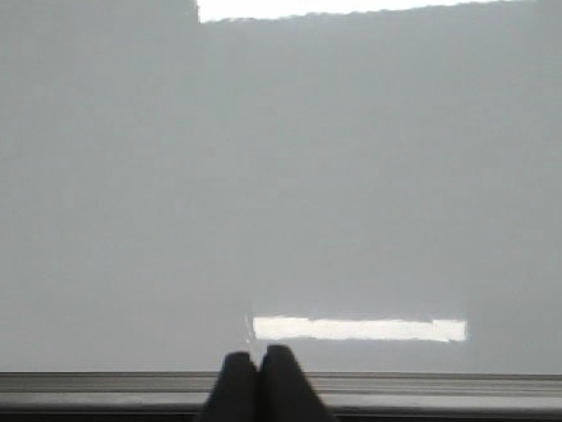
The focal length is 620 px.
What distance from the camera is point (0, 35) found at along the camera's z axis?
392 millimetres

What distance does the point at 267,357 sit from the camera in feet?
0.360

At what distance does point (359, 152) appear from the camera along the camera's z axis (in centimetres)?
35.0

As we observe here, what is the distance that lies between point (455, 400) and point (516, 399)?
1.15 inches

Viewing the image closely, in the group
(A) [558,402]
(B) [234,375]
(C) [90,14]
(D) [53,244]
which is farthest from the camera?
(C) [90,14]

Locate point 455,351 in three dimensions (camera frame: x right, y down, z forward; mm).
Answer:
(89, 71, 321)

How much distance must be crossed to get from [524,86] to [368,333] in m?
0.158

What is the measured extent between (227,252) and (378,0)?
0.169m

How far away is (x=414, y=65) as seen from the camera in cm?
35.7

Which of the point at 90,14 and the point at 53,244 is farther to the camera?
the point at 90,14

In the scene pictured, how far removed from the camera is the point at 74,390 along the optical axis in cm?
33.1

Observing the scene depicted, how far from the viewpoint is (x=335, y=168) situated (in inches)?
13.74

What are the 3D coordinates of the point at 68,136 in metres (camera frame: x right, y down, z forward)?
(-0.127, -0.044, 0.371)

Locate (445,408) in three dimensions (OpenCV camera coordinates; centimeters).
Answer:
(8.1, 9.8, 31.1)

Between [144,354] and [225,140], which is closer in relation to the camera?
[144,354]

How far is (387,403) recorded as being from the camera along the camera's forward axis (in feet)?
1.031

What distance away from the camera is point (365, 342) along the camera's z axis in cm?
32.7

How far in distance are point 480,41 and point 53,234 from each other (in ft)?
0.868

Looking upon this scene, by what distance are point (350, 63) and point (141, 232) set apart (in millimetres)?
153

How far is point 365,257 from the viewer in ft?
1.104

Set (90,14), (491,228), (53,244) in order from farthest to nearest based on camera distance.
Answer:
(90,14) → (53,244) → (491,228)

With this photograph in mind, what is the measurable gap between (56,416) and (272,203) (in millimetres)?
168

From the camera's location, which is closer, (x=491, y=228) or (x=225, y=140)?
(x=491, y=228)
